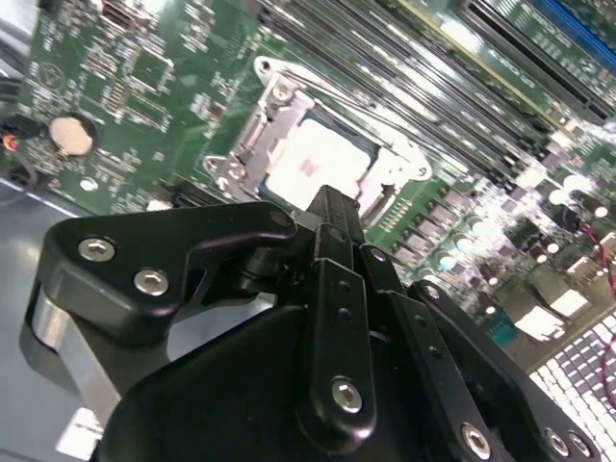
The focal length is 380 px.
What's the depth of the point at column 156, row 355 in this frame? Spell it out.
Three inches.
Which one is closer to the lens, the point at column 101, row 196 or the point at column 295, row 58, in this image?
The point at column 295, row 58.
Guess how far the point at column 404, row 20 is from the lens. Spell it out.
Seven inches.
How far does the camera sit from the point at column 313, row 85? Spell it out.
Seven inches.
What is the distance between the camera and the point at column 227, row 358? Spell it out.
Three inches.
